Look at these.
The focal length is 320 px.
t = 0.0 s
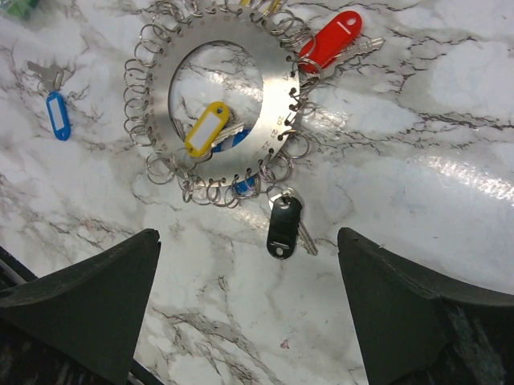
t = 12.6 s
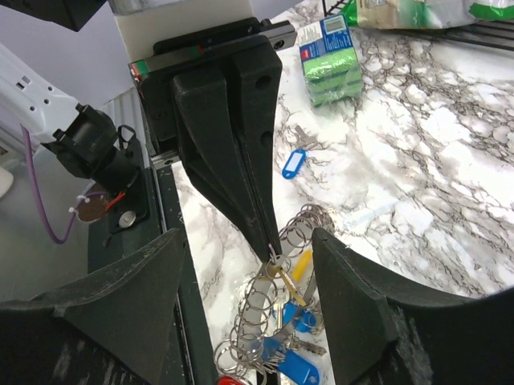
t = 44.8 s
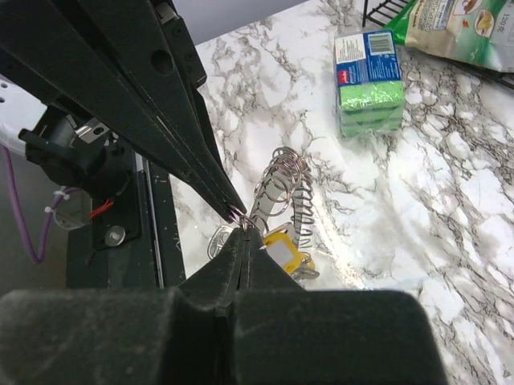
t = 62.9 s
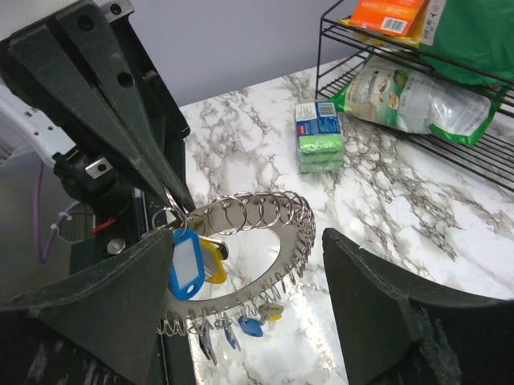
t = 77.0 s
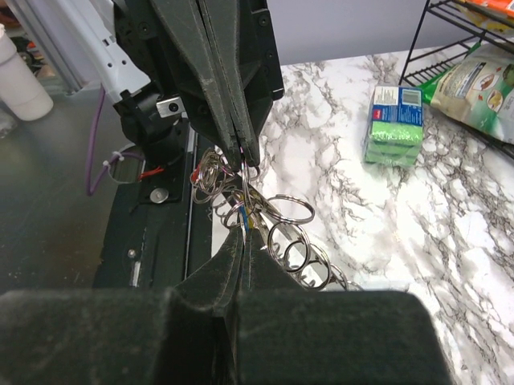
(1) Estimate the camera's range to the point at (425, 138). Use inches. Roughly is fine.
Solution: 21 inches
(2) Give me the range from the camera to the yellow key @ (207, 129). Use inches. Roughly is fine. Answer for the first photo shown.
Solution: 10 inches
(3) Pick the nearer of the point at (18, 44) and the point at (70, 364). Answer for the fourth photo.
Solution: the point at (70, 364)
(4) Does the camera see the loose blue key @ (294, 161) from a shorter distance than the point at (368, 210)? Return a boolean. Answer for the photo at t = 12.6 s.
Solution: false
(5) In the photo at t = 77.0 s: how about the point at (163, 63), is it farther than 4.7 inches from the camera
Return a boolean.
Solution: true
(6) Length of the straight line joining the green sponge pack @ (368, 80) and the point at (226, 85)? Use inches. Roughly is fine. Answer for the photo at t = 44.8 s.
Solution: 10 inches
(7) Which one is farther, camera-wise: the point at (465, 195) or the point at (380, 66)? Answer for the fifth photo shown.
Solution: the point at (380, 66)
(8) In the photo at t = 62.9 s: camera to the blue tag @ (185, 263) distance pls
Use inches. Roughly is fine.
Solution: 6 inches
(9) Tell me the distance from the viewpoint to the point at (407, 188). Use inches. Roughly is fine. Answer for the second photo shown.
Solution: 14 inches
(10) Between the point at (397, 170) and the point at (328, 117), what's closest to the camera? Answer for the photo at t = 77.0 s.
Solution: the point at (397, 170)
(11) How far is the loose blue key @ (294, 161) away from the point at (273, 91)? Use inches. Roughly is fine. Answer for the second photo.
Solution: 11 inches
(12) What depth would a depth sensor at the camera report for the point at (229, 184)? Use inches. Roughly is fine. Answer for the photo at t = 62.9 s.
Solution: 22 inches
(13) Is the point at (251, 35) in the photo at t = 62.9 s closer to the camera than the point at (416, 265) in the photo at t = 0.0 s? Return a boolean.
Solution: false
